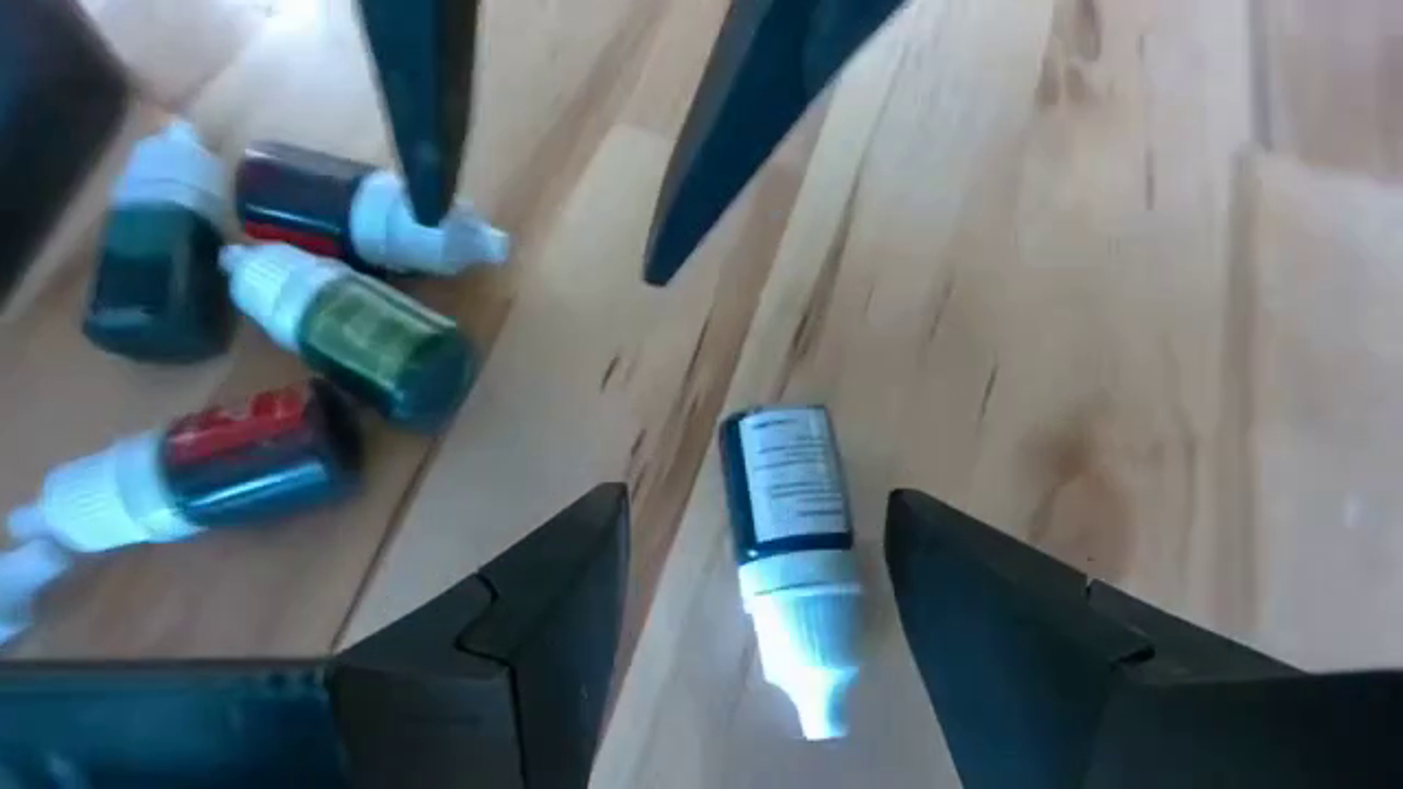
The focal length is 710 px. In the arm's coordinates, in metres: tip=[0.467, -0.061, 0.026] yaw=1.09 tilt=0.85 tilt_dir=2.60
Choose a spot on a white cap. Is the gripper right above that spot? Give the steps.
White cap: at (801, 590)
Where the gripper would land: (771, 524)
Error right in the image ~ 0.003 m
Error up in the image ~ -0.011 m
Image right, in the arm's axes = (cos(yaw), sin(yaw)) = (cos(1.09), sin(1.09)) = (0.462, 0.887)
Image up, in the arm's axes = (-sin(yaw), cos(yaw)) = (-0.887, 0.462)
Move = error right * image right + error up * image up = 0.003 * (0.462, 0.887) + (-0.011) * (-0.887, 0.462) = (0.011, -0.002) m
Target = tip + move = (0.467, -0.061) + (0.011, -0.002) = (0.478, -0.063) m
Length of the move = sqrt(0.011**2 + (-0.002)**2) = 0.011 m
Lined up (within 0.02 m)? 0.011 < 0.02, so yes
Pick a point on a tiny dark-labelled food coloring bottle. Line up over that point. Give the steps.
Tiny dark-labelled food coloring bottle: at (318, 200)
Where the gripper would land: (771, 524)
Error right in the image ~ -0.081 m
Error up in the image ~ 0.057 m
Image right, in the arm's axes = (cos(yaw), sin(yaw)) = (cos(1.09), sin(1.09)) = (0.462, 0.887)
Image up, in the arm's axes = (-sin(yaw), cos(yaw)) = (-0.887, 0.462)
Move = error right * image right + error up * image up = -0.081 * (0.462, 0.887) + 0.057 * (-0.887, 0.462) = (-0.088, -0.046) m
Target = tip + move = (0.467, -0.061) + (-0.088, -0.046) = (0.379, -0.107) m
Length of the move = sqrt((-0.088)**2 + (-0.046)**2) = 0.099 m
Lined up to begin with (within 0.02 m)? 0.099 >= 0.02, so no
